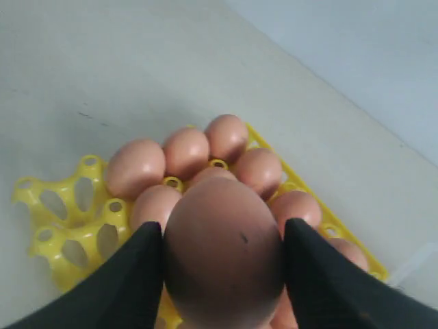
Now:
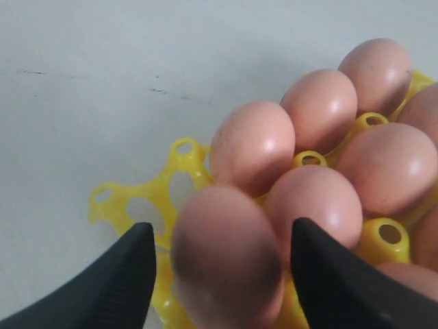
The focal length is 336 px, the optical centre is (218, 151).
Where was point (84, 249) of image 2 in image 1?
[0, 223]
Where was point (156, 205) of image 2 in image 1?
[62, 198]
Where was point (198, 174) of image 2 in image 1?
[96, 180]
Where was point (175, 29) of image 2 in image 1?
[108, 68]
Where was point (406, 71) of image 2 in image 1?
[242, 138]
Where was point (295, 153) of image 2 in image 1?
[164, 177]
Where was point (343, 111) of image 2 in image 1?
[198, 156]
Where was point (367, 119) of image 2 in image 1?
[214, 163]
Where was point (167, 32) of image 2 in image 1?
[100, 69]
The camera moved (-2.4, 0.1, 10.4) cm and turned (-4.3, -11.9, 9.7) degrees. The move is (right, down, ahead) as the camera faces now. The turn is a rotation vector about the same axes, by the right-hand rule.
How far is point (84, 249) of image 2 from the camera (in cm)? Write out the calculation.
Match in image 1: (0, 223)
Lens distortion: small
With the camera's turn undone = (0, 223) rotated by (4.3, 11.9, -9.7) degrees = (102, 217)
Shift in y = 217 - 249 = -32 px
Pixels from centre = 217 - 151 = 66 px
Depth = (focal length · move down - pixels from centre · move ahead) / shift = (336 · 0.1 - 66 · 10.4) / (-32) = (33.6 - 686.4) / (-32) = -652.8 / (-32) = 20.4 cm
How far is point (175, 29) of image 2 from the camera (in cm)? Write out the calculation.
Match in image 1: (108, 68)
Lens distortion: small
With the camera's turn undone = (108, 68) rotated by (4.3, 11.9, -9.7) degrees = (166, 59)
Shift in y = 59 - 29 = 30 px
Pixels from centre = 59 - 151 = -92 px
Depth = (focal length · move down - pixels from centre · move ahead) / shift = (336 · 0.1 - (-92) · 10.4) / 30 = (33.6 - (-956.8)) / 30 = 990.4 / 30 = 33.0 cm
